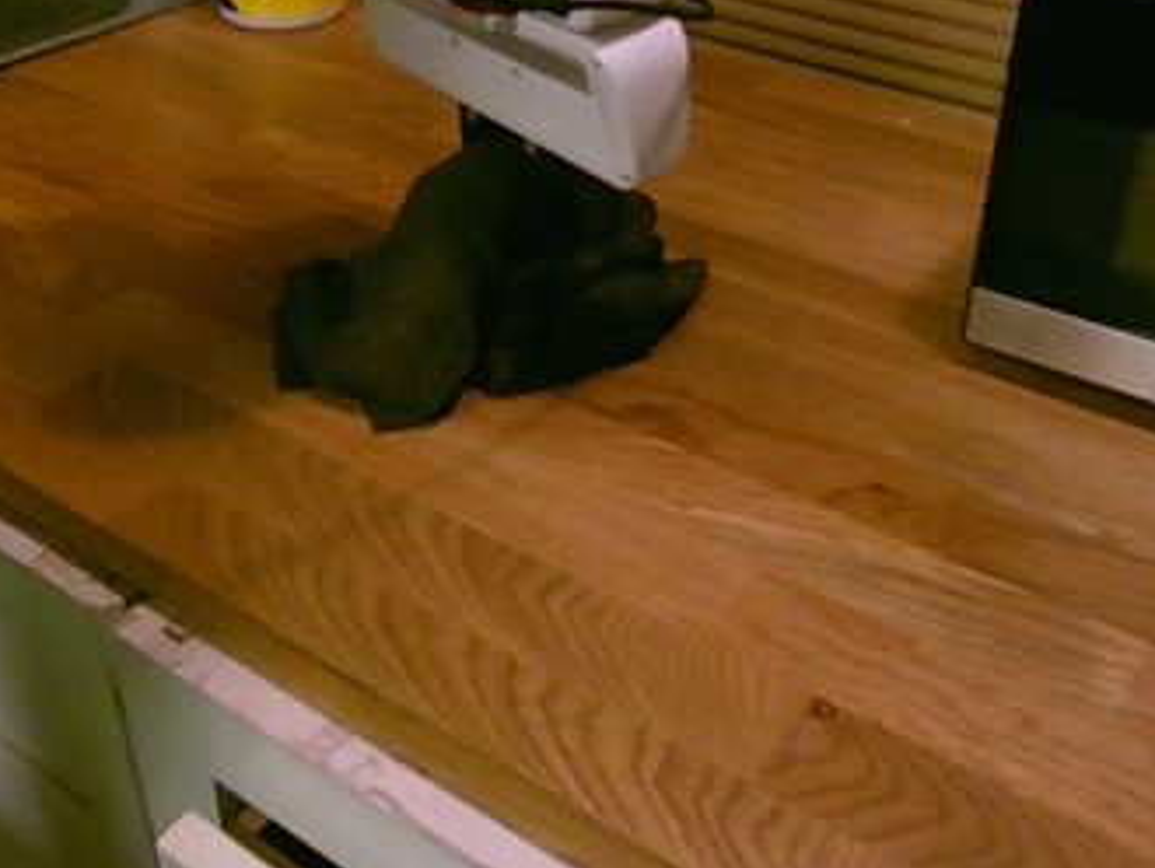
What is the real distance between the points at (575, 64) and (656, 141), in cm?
4.9
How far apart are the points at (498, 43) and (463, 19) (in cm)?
2.6
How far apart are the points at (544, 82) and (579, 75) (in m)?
0.023
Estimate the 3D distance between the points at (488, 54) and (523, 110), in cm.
3.2
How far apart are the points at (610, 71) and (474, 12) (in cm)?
8.2
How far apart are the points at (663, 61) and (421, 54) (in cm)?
15.3
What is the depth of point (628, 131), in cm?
59.8
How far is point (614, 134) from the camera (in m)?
0.607
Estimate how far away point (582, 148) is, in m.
0.630
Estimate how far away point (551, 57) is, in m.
0.625
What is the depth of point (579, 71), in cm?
61.4
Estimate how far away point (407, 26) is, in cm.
69.7
